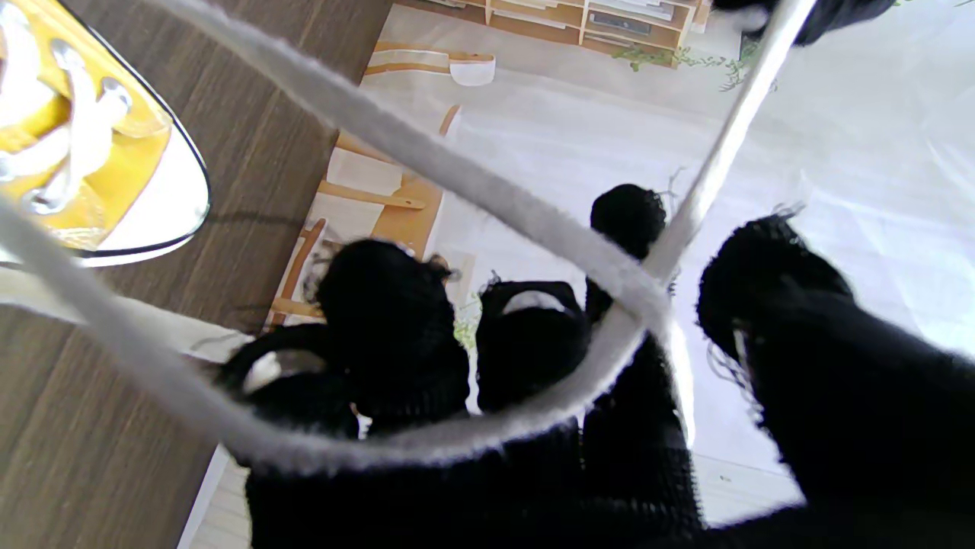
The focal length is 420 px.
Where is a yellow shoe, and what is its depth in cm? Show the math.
Location: (103, 172)
Edges: (13, 200), (138, 75)
Apparent span = sqrt((138 - 13)^2 + (200 - 75)^2) = 177 px
Real span: about 5.1 cm
Depth = focal length * real span / apparent span = 420 * 5.1 / 177 = 12.1 cm
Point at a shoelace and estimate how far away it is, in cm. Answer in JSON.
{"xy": [76, 143], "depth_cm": 11.7}
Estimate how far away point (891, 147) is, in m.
0.46
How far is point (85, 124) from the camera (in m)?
0.12
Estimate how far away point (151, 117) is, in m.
0.14
